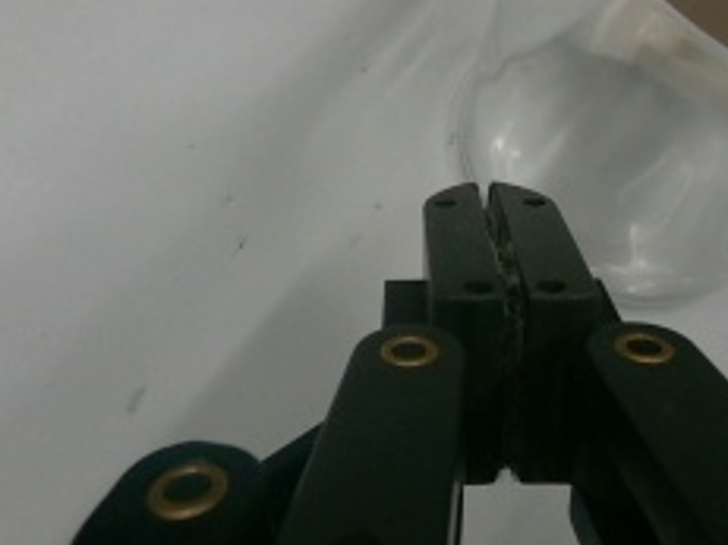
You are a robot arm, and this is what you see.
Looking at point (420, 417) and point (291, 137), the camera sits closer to point (420, 417).
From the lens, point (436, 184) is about 6.1 in away.
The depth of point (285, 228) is 5.8 in.
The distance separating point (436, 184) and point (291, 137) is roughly 1.4 in.
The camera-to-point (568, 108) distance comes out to 5.7 in.
